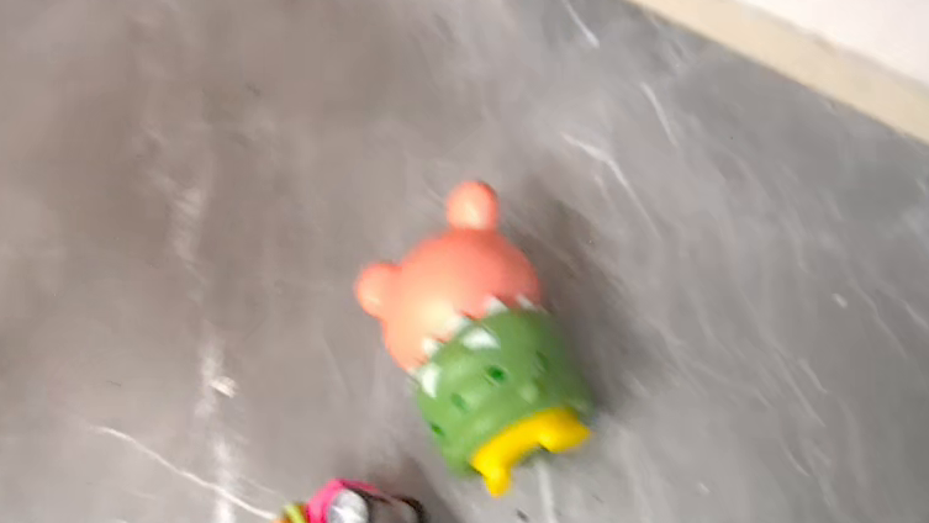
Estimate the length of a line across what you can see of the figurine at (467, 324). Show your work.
Physical size ≈ 5.5 cm
Edge pixels: (424, 242), (533, 450)
Apparent size = √((533 - 424)² + (450 - 242)²) = 235 px
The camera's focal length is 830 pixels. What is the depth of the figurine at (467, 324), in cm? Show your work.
Distance = focal length · physical size / apparent size = 830 · 5.5 / 235 = 19.4 cm
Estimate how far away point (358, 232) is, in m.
0.27
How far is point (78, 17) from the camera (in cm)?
36.6
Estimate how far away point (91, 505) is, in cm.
29.3
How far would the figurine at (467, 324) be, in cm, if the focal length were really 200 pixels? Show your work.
Distance = focal length · physical size / apparent size = 200 · 5.5 / 235 = 4.7 cm
